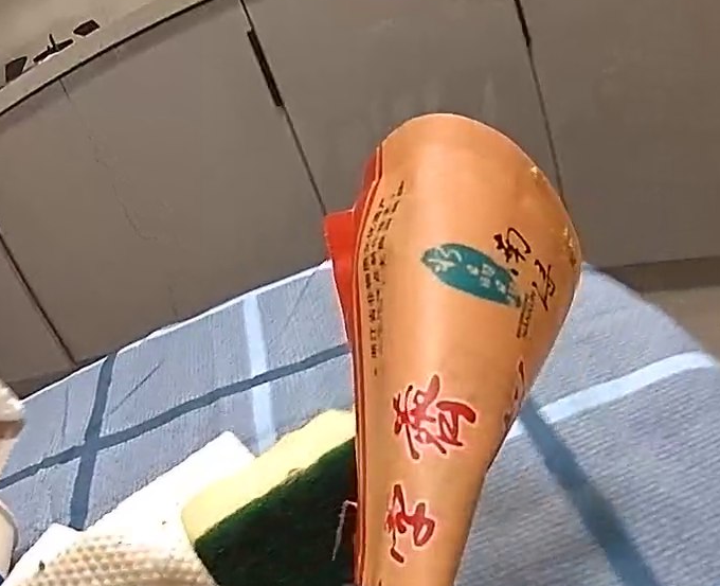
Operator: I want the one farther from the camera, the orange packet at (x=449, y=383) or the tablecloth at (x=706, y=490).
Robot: The tablecloth
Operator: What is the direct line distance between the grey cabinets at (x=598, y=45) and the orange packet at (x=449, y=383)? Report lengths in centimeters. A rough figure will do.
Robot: 99 centimeters
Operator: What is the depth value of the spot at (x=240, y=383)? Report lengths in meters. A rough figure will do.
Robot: 0.34 meters
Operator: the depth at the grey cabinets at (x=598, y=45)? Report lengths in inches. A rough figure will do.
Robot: 37 inches
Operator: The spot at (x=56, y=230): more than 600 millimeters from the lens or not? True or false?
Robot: True
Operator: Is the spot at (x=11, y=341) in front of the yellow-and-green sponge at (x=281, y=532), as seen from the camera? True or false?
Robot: False
